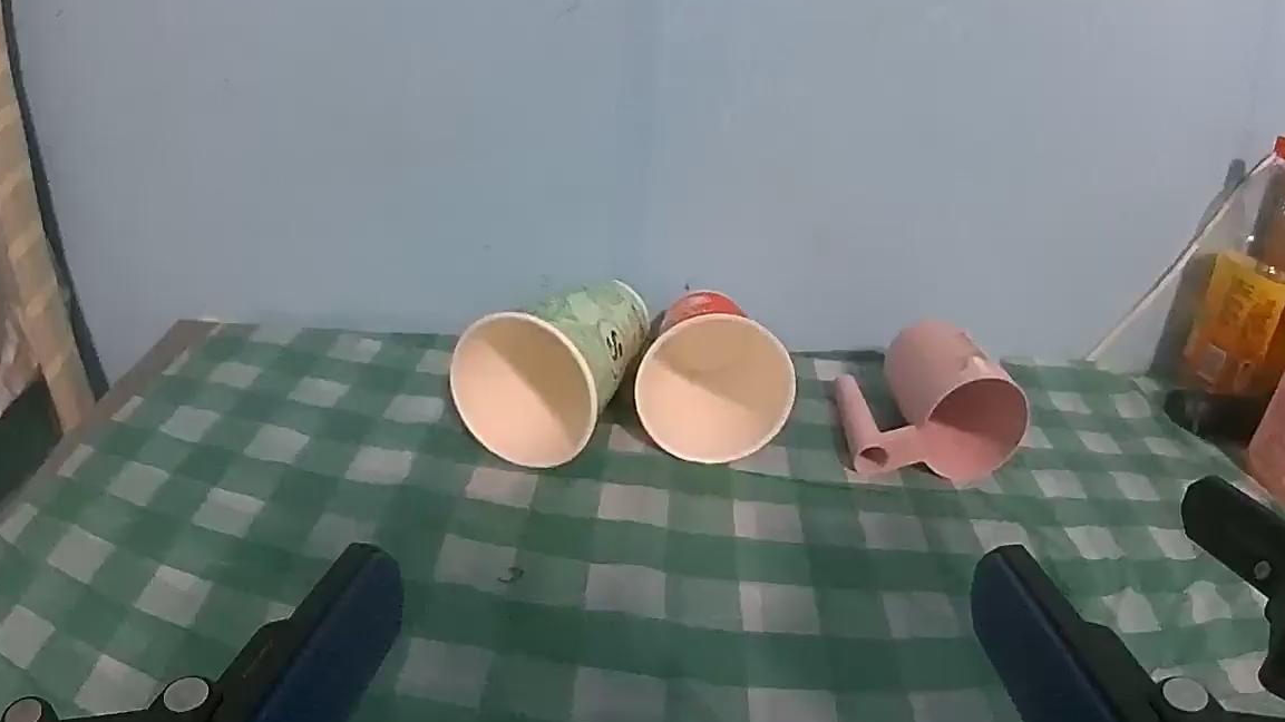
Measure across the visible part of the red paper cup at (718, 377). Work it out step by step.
Actual span ≈ 9.2 cm
Opposite edges: (662, 449), (760, 324)
Span in the image = √((760 - 662)² + (449 - 324)²) = 159 px
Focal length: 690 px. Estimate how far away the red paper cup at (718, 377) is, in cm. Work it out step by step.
Depth = focal length × actual span / span in the image = 690 × 9.2 / 159 = 39.9 cm
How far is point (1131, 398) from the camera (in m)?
0.51
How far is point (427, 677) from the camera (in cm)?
23.5
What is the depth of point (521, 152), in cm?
43.5
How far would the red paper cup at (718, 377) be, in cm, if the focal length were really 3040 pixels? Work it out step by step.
Depth = focal length × actual span / span in the image = 3040 × 9.2 / 159 = 175.9 cm
